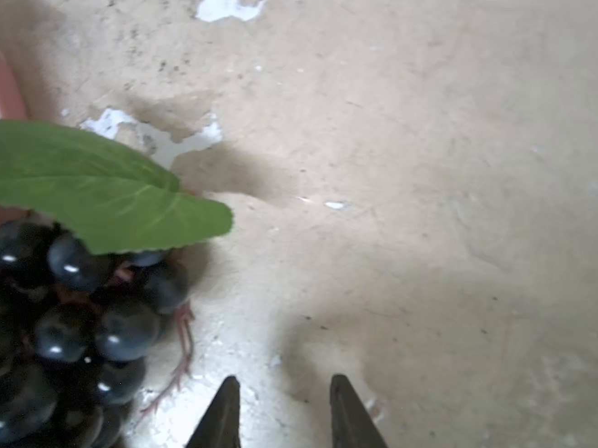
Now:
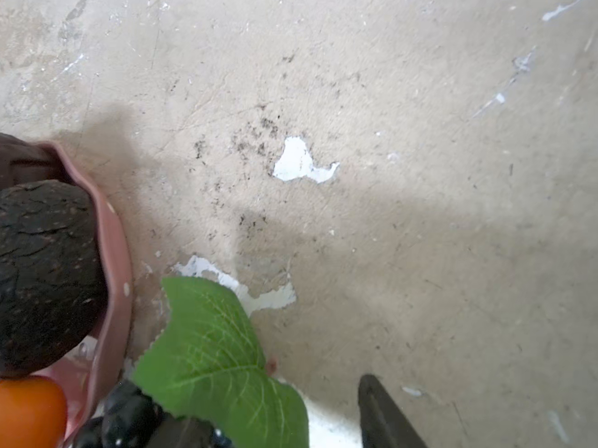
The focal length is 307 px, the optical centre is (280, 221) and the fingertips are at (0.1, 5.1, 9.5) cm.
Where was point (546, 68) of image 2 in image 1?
out of view
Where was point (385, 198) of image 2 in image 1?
[311, 30]
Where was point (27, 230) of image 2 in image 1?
out of view
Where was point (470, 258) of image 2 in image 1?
[387, 77]
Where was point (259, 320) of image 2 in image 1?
[182, 164]
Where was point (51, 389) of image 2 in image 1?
out of view
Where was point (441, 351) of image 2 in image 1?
[361, 164]
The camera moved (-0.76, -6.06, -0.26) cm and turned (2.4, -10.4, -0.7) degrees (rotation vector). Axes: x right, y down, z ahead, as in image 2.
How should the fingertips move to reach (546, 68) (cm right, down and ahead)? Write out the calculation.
Match in image 1: out of view, so can't triangulate
Depth: about 11.8 cm
Right of the camera: about 10.3 cm
Down from the camera: about -5.5 cm
From the fingertips = (right, down, depth) - fingertips = (10.3, -5.5, 11.8) - (0.1, 5.1, 9.5) = (10.2, -10.6, 2.3) cm
If I closed now, would that point be between the fingertips? no
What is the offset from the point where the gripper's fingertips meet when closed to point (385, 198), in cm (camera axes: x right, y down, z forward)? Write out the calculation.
Match in image 1: (311, 30)
Lens distortion: small
With the camera's turn undone = (311, 30) rotated by (-2.4, 10.4, 0.7) degrees = (370, 42)
Parallax in y = 42 - 198 = -156 px
Pixels from centre = 42 - 221 = -179 px
Depth = (focal length * move down - pixels from centre * move ahead) / parallax = (307 * (-6.06) - (-179) * (-0.26)) / (-156) = (-1860.42 - 46.54) / (-156) = -1906.96 / (-156) = 12.2 cm
Right of the camera = (x - centre x) * depth / focal length = (385 - 280) * 12.2 / 307 = 4.2 cm
Down from the camera = (y - centre y) * depth / focal length = (198 - 221) * 12.2 / 307 = -0.9 cm
From the fingertips = (right, down, depth) - fingertips = (4.2, -0.9, 12.2) - (0.1, 5.1, 9.5) = (4.1, -6.0, 2.7) cm
If I closed now, would that point be between the fingertips? no
